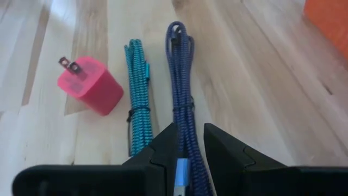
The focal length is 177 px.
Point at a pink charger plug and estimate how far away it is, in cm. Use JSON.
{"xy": [90, 86], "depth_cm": 13.1}
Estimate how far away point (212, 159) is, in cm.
8.8
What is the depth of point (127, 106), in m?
0.162
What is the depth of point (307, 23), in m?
0.170
